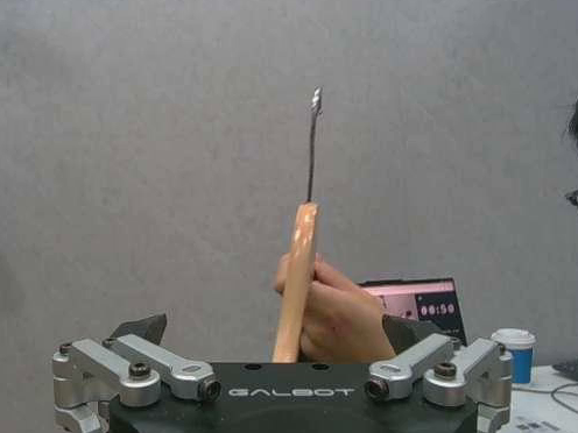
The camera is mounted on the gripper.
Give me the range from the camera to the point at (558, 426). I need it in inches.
33.6in

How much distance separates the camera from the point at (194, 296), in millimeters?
1129mm

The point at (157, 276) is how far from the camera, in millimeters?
1117mm

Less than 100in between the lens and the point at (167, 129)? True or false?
true

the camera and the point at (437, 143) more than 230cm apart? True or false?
false

